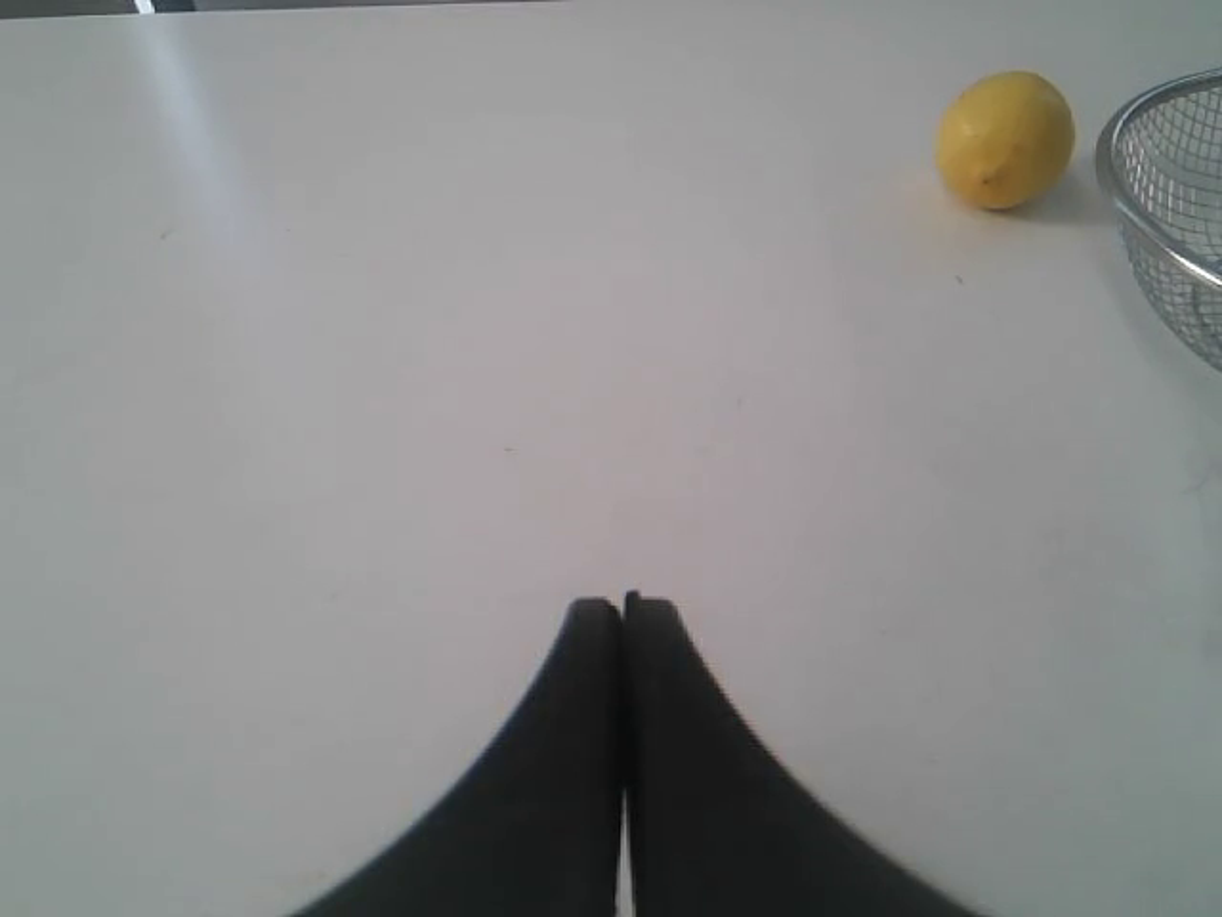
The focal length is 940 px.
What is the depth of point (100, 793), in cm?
23.0
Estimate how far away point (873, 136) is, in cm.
47.8
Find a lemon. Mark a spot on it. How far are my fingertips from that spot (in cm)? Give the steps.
Where the fingertips would meet: pixel (621, 666), depth ≈ 12.0 cm
Lemon: pixel (1007, 138), depth ≈ 37.0 cm
Ahead = object depth − fingertip depth = 37.0 − 12.0 = 25.0 cm
Right of the fingertips ≈ 15.4 cm
Down from the fingertips ≈ -14.0 cm
Distance = √(ahead² + right² + down²) = √(25.0² + 15.4² + (-14.0)²) = 32.5 cm
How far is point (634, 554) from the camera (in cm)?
27.9
